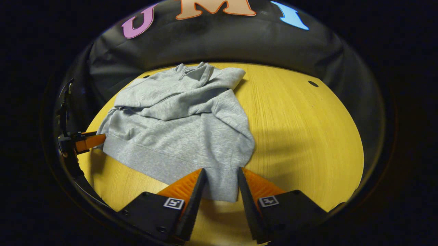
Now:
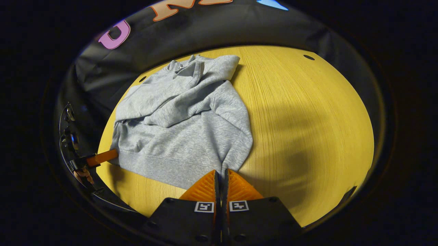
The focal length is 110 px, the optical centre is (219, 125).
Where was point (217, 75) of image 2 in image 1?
[223, 82]
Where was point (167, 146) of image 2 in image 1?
[160, 138]
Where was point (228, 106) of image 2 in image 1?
[229, 111]
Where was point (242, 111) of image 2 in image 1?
[241, 117]
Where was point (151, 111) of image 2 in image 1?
[151, 104]
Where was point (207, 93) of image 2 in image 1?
[211, 96]
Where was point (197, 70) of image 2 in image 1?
[207, 73]
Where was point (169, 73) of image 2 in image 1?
[176, 74]
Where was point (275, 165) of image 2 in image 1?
[267, 171]
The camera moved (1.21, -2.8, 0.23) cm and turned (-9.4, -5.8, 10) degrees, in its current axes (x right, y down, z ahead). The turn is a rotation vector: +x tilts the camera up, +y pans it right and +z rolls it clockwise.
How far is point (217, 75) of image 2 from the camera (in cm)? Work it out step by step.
Match in image 1: (223, 82)
Lens distortion: too large to triangulate
Depth: about 19.3 cm
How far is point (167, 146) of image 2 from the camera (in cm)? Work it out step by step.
Match in image 1: (160, 138)
Lens distortion: too large to triangulate
Depth: about 18.1 cm
